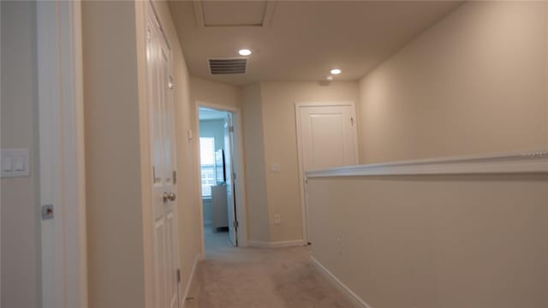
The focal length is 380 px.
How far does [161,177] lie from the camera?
2.18 meters

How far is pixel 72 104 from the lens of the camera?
4.46 ft

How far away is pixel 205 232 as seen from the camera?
703 cm

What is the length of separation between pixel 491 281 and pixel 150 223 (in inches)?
53.9

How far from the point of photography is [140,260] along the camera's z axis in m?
1.49

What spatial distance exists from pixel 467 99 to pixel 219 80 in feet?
9.93

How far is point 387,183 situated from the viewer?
2.22 meters

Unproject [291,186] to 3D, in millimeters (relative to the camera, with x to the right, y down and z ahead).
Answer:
(241, 454, 5254)

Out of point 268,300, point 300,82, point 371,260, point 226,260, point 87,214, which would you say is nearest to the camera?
point 87,214

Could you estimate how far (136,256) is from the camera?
4.87 feet

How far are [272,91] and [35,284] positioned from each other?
4.23m

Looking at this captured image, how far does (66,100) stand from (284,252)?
3803 millimetres

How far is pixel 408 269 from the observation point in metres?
1.99

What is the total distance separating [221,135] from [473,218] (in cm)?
681

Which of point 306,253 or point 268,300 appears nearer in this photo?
point 268,300

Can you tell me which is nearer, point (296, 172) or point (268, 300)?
point (268, 300)

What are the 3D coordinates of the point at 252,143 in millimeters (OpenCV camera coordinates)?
(-304, -149, 5316)

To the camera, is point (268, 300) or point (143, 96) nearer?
point (143, 96)

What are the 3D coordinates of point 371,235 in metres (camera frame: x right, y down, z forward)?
(0.63, 0.53, 2.49)

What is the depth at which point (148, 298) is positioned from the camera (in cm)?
155

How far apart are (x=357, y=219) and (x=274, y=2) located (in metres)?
1.72

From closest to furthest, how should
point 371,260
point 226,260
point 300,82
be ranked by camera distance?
point 371,260, point 226,260, point 300,82

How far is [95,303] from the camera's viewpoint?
1.43m
